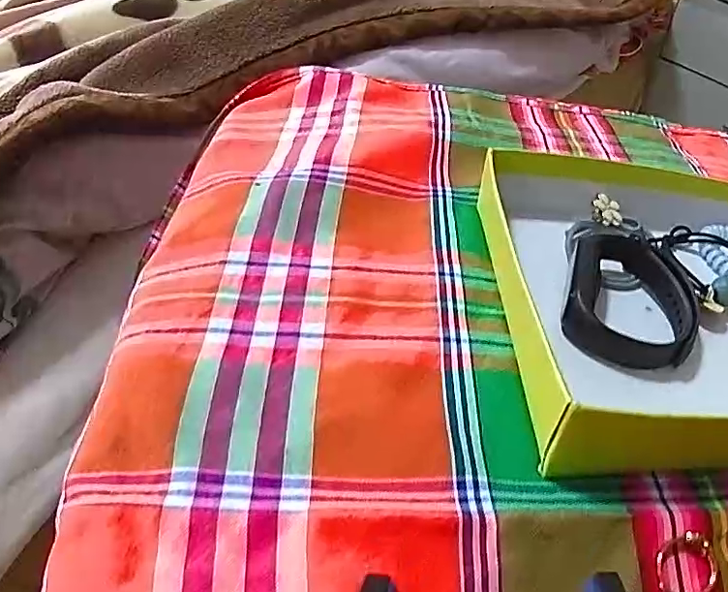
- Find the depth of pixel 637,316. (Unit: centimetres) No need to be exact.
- about 22 cm
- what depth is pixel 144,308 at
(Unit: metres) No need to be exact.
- about 0.22 m
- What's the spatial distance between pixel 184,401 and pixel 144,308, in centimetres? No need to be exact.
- about 5 cm
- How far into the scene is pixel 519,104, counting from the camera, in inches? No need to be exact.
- about 15 in
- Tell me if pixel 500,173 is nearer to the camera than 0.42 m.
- yes
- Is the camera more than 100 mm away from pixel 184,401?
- yes
